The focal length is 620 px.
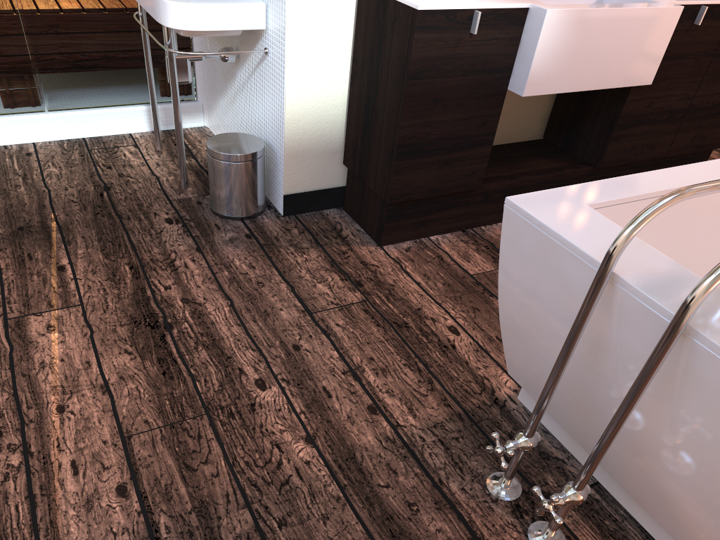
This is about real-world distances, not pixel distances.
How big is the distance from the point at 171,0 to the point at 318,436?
1482 millimetres

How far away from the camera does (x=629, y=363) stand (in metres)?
1.14

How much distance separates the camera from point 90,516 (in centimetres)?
137

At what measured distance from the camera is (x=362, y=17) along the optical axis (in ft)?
6.82

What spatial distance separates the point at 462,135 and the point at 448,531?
4.38 feet

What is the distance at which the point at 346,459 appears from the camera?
1554 millimetres

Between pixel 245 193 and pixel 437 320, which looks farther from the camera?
pixel 245 193

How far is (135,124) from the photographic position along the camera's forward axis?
119 inches

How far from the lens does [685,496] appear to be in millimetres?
1192

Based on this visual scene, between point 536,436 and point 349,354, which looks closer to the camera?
point 536,436

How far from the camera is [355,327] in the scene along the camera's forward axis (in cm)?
196

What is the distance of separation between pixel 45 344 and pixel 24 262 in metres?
0.46

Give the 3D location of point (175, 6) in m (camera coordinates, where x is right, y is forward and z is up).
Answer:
(-0.60, 2.03, 0.94)

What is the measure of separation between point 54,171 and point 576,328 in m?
2.34

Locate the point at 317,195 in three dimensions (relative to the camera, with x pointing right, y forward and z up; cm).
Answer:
(-17, 250, 40)

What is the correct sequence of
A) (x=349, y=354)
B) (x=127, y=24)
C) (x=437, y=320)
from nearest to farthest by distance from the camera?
(x=349, y=354) < (x=437, y=320) < (x=127, y=24)

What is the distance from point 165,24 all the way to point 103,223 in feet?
2.47

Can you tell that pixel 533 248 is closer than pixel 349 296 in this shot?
Yes

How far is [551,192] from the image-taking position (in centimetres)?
132

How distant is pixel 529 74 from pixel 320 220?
95 centimetres

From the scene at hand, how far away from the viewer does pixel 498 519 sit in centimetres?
146

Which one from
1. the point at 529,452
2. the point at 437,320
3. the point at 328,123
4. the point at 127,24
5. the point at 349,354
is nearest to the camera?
the point at 529,452

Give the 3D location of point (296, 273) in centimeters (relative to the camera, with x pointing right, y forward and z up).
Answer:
(-22, 218, 8)
